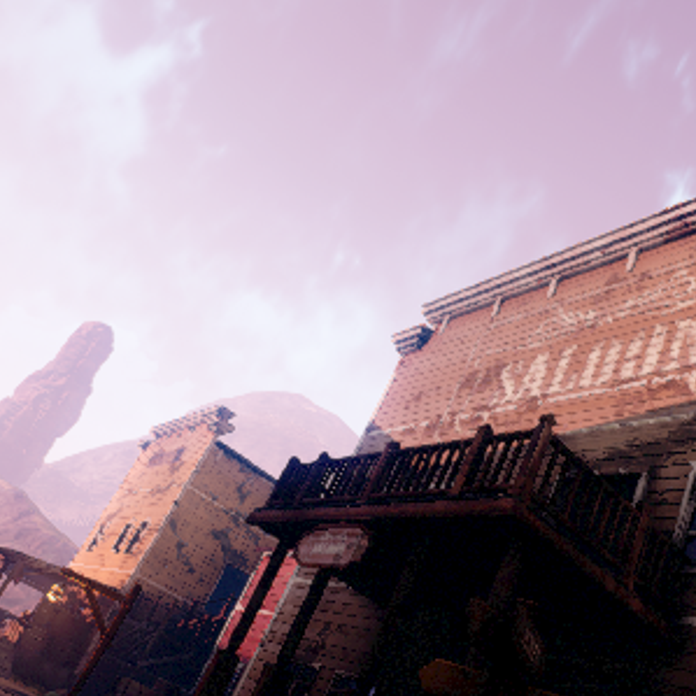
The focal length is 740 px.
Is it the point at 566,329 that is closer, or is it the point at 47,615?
the point at 566,329

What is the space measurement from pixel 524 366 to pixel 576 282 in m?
2.16

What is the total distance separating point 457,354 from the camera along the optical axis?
17.5 meters

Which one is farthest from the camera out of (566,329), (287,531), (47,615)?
(47,615)

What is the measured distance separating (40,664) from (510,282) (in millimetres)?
21526

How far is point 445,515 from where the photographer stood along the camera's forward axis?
8.03m

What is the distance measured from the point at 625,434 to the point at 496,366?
4.57 metres

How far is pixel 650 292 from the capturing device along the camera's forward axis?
13337 mm

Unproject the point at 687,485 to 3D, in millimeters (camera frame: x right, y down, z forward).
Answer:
(4707, 1921, 9824)

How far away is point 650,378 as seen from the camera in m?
11.9

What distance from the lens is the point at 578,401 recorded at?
42.3ft

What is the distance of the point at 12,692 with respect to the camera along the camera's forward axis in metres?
20.9

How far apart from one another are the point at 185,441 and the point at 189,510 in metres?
5.02

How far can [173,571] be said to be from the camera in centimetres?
2949

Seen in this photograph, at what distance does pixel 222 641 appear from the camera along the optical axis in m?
23.9

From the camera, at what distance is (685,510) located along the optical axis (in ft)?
31.5

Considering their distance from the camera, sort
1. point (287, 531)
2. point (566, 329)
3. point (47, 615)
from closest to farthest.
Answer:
point (287, 531) → point (566, 329) → point (47, 615)

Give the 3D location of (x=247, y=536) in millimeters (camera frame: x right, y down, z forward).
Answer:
(-4162, 8221, 31482)

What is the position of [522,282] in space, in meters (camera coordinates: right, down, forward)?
(4.01, -1.38, 16.84)

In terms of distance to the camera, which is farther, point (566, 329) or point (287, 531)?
point (566, 329)

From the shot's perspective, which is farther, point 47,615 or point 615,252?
point 47,615

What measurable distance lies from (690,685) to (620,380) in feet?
18.3

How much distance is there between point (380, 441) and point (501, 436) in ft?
30.8
